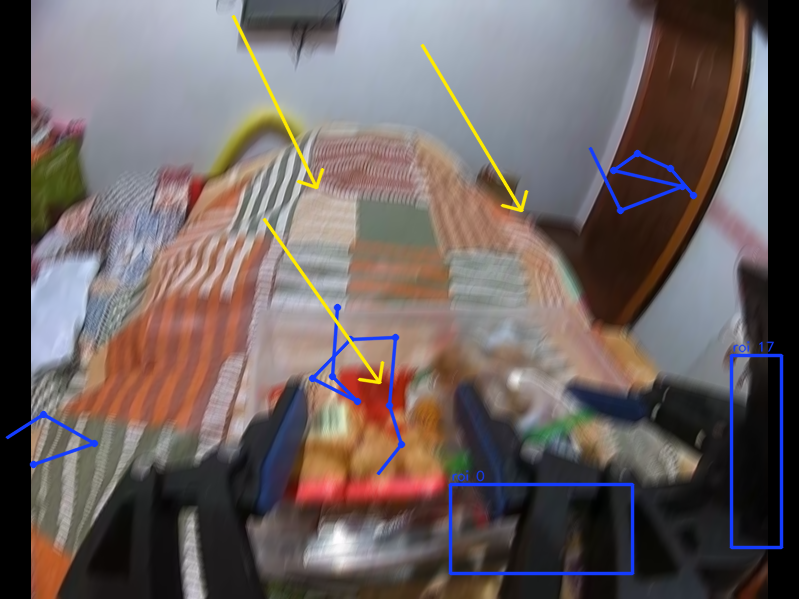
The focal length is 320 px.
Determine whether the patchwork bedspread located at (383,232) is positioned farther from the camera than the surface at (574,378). Yes
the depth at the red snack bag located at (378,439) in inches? It's about 4.8 inches away.
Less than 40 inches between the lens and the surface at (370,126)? No
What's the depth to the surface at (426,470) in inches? Roughly 4.4 inches.
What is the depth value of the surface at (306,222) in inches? 15.4 inches.
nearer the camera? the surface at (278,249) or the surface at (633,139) The surface at (278,249).
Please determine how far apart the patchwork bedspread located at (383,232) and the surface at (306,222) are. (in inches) Around 4.0 inches, point to point.
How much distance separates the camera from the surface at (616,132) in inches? Close to 63.0 inches.
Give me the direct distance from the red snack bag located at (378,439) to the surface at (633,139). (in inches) Close to 93.4 inches.
